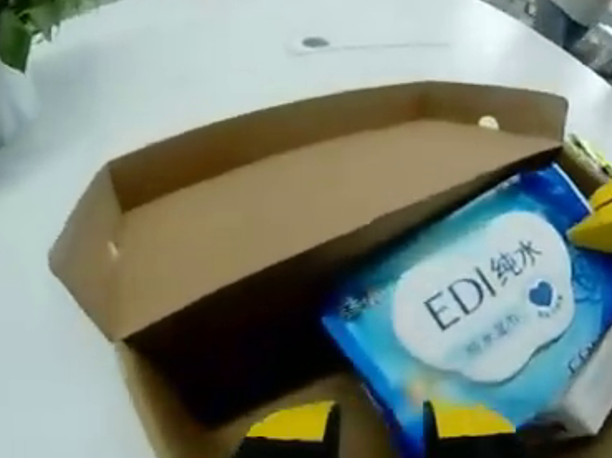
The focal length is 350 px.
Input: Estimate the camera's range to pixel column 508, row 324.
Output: Roughly 144 millimetres
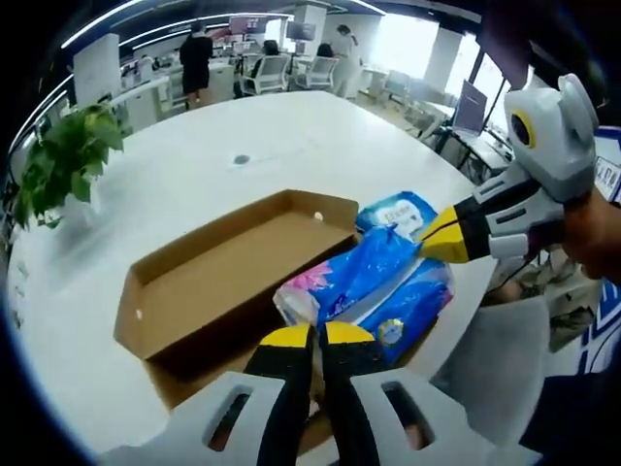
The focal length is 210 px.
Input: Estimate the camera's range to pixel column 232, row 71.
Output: Roughly 2037 millimetres
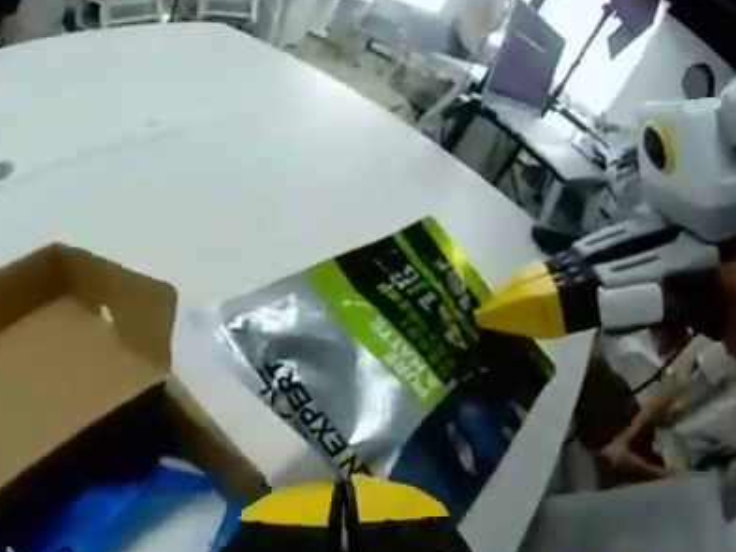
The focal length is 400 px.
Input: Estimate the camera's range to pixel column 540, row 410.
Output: Roughly 356 millimetres
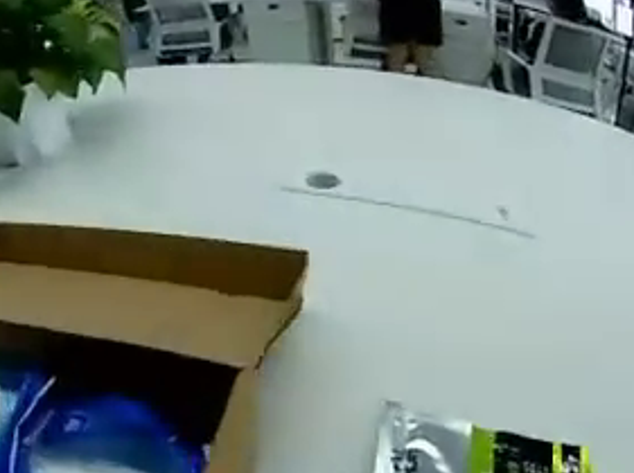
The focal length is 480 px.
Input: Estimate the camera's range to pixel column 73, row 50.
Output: Roughly 567 millimetres
